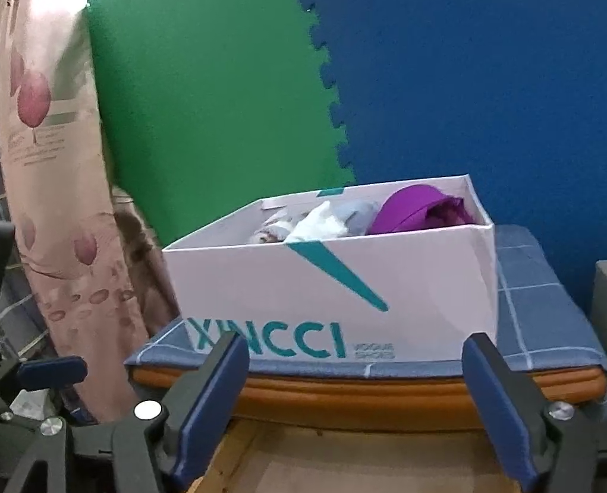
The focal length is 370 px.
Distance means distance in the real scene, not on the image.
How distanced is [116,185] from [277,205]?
0.60 metres

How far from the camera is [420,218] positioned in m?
0.30

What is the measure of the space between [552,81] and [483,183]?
217 millimetres

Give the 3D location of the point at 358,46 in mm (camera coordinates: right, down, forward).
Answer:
(83, -337, 546)

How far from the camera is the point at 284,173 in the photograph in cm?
70.7

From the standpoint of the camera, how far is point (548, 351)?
0.764 feet

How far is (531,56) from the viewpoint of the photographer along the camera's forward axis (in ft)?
1.44

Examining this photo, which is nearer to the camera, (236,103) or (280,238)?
(280,238)

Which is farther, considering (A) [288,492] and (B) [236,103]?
(B) [236,103]

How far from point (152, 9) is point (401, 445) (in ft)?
3.13

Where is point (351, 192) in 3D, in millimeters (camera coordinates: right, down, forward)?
(63, -72, 478)

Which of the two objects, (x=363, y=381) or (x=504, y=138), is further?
(x=504, y=138)

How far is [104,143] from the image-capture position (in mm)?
807

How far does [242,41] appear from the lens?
24.29 inches

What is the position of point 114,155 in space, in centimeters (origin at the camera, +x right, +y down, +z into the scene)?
(-52.0, -23.7, 87.8)

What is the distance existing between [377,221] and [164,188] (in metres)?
0.67

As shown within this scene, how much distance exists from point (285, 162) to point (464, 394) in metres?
0.56

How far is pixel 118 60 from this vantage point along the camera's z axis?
2.435 ft

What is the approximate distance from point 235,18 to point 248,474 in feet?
2.53

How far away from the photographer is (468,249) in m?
0.23

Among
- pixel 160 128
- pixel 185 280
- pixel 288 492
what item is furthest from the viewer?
pixel 160 128

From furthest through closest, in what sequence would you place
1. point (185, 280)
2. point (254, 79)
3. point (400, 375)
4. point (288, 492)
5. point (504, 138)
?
point (254, 79) > point (504, 138) > point (288, 492) > point (185, 280) > point (400, 375)

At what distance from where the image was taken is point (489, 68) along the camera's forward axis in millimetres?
477
